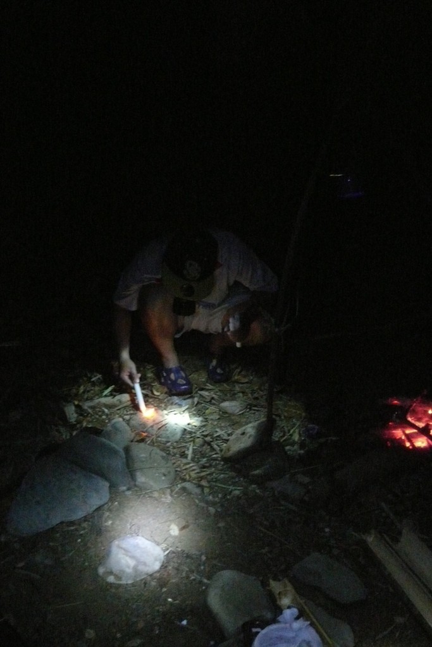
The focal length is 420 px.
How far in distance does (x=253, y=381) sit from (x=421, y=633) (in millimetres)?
2926

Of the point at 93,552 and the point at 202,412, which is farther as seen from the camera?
the point at 202,412

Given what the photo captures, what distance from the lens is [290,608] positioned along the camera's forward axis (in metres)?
2.45

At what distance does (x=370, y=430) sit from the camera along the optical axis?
13.1 feet

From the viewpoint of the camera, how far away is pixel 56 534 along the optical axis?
302 centimetres

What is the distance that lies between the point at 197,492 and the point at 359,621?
145 cm

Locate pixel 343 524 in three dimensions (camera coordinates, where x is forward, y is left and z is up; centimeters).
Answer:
(317, -96, -152)

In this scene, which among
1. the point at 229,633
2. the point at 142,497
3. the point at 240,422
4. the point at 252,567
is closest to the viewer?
the point at 229,633

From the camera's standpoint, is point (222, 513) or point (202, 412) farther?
point (202, 412)

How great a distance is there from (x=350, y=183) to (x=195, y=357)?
2.79 m

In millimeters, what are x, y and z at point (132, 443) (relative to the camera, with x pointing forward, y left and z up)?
(3855, 767, -1107)

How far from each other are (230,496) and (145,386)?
1.87m

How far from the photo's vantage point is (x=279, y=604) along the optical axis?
103 inches

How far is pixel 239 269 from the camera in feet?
15.9

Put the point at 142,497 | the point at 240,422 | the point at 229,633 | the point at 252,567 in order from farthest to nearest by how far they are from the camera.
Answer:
the point at 240,422 → the point at 142,497 → the point at 252,567 → the point at 229,633

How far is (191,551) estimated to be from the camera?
2.98 metres

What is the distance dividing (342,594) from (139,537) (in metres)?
1.41

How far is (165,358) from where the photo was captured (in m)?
4.97

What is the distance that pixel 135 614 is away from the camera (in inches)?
100

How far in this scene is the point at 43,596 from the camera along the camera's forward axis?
2617mm

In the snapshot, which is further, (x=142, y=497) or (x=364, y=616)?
(x=142, y=497)

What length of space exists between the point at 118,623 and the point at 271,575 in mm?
1015

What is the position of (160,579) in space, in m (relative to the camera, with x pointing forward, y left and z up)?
(2.77, 0.36, -1.69)
